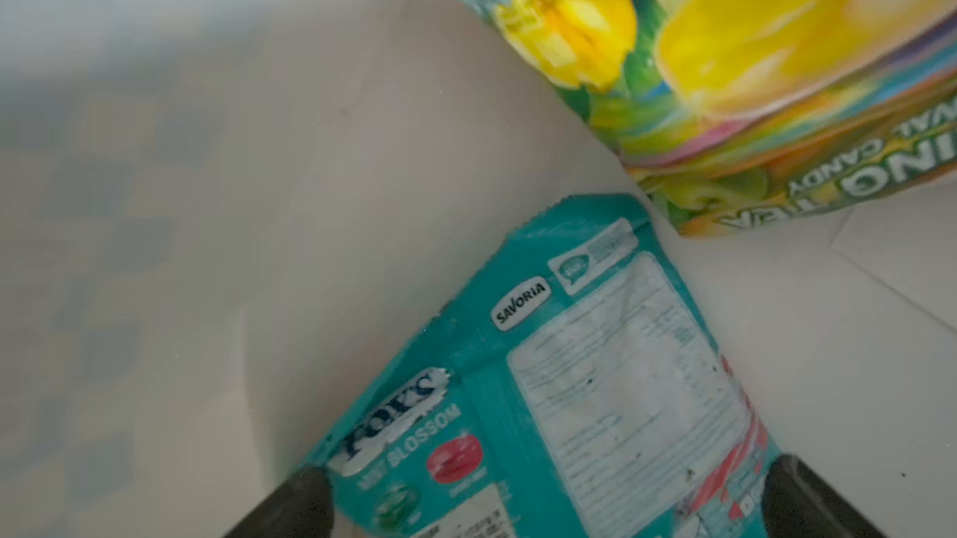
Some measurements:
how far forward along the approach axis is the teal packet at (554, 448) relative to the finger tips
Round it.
3 centimeters
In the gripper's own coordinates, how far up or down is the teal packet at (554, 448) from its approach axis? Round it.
3 centimeters down
